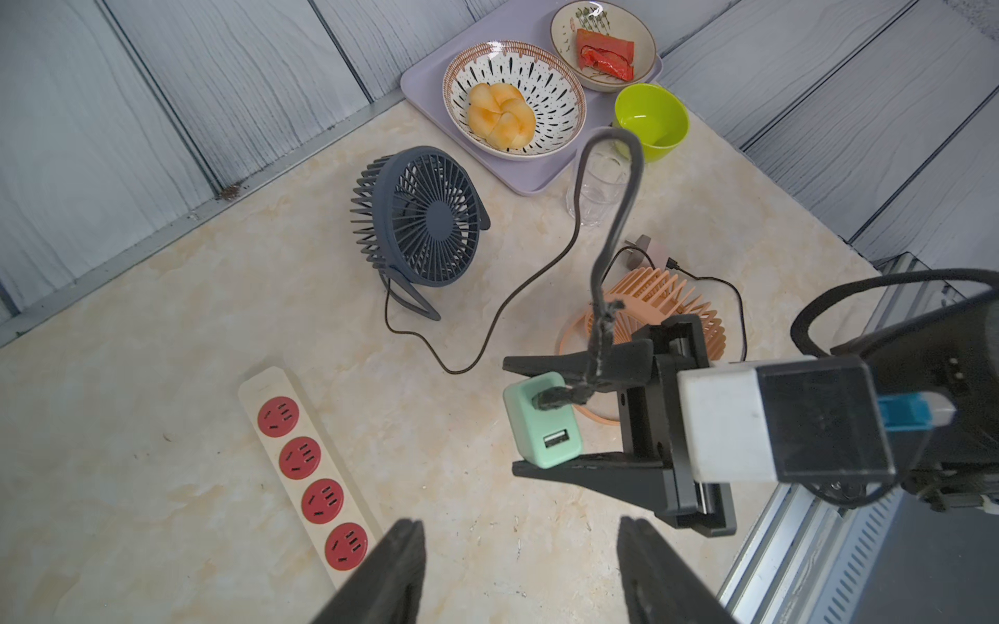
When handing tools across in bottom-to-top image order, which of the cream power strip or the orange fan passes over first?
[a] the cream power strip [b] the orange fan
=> [a]
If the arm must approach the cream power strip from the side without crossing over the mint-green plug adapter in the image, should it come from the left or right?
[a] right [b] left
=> [b]
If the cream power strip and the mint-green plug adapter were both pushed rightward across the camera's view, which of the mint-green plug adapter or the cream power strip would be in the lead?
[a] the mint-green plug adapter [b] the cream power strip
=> [a]
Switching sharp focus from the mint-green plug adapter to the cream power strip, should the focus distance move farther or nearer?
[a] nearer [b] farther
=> [b]
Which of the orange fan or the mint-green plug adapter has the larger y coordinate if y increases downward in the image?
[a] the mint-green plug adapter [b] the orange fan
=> [a]
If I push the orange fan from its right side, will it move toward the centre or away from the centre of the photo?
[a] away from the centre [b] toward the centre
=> [b]
